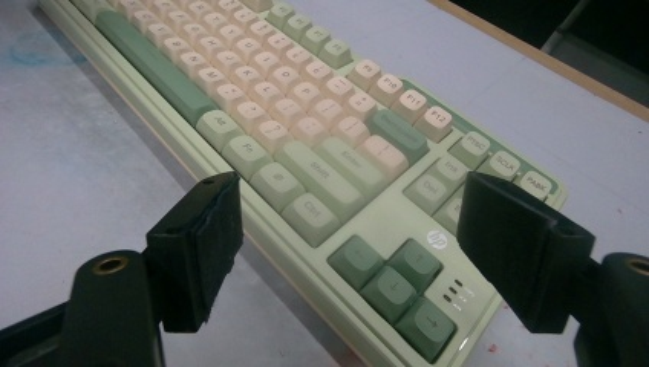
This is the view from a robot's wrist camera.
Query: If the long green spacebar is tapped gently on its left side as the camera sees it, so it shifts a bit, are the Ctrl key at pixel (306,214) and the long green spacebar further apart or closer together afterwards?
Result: Closer together
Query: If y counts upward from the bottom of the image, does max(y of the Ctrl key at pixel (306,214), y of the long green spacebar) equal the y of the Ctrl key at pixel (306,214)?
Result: No
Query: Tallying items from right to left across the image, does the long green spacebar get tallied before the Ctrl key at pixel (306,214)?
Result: No
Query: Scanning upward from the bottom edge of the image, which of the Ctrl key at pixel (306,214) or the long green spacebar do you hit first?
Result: The Ctrl key
